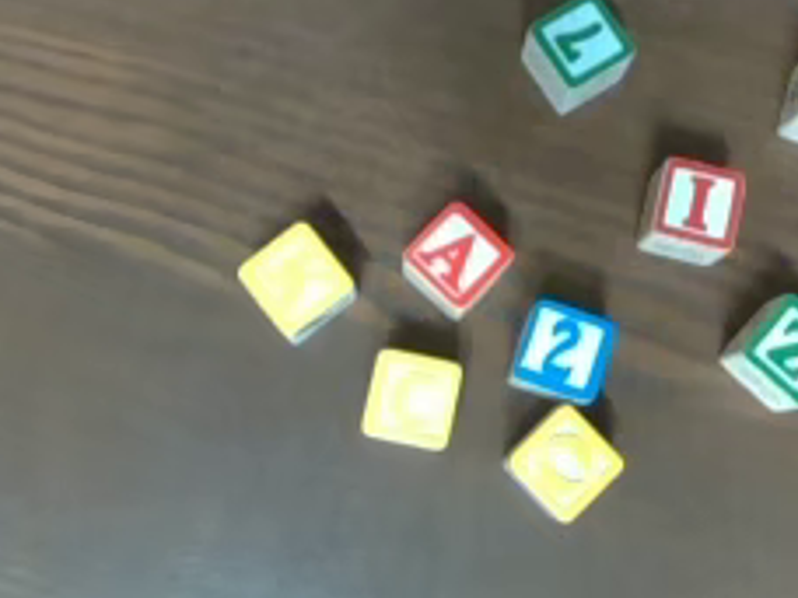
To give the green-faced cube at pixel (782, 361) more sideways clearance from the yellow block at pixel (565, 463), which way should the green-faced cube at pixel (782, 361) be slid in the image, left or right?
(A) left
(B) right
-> B
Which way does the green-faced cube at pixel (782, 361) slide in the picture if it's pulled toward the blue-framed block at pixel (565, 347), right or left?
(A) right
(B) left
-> B
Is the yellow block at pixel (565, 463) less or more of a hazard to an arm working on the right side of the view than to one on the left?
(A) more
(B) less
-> A
